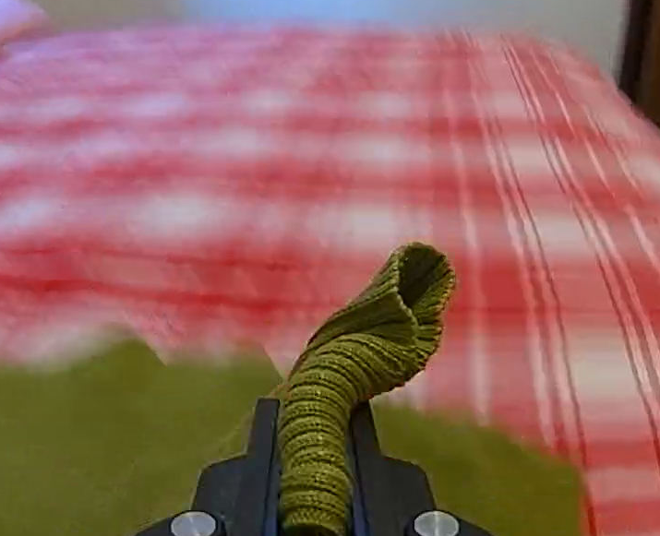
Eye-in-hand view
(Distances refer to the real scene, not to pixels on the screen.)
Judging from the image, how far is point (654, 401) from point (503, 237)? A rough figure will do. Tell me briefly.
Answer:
195 millimetres
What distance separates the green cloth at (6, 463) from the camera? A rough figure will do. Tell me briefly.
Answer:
Estimated at 252 millimetres.
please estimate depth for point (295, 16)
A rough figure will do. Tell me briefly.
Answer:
Somewhere near 2023 millimetres.
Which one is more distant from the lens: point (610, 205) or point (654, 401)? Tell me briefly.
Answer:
Point (610, 205) is further.
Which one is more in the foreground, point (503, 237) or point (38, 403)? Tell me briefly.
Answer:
It's point (38, 403).
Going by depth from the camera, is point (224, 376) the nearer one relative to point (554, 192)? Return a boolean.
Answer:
True
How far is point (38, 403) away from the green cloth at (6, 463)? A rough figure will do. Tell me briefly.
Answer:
It's about 45 millimetres.
